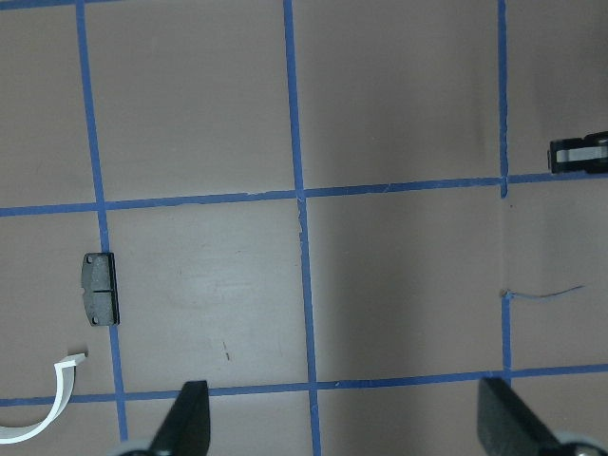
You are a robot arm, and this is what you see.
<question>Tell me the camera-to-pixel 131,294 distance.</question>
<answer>about 0.534 m</answer>
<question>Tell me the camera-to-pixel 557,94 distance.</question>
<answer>about 0.510 m</answer>
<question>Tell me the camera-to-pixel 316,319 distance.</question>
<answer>about 0.536 m</answer>
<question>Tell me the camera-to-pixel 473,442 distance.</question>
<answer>about 0.549 m</answer>
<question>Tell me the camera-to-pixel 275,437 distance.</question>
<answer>about 0.550 m</answer>
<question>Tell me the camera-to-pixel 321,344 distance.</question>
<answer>about 0.539 m</answer>
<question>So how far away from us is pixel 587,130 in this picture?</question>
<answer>about 0.514 m</answer>
